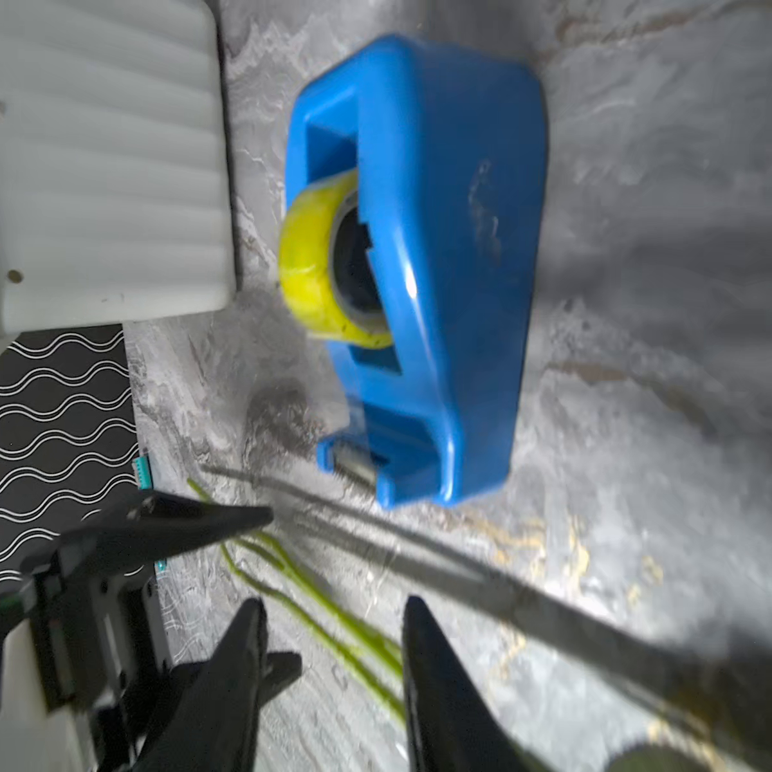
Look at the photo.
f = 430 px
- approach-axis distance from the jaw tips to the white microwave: Not visible.
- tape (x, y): 318,280
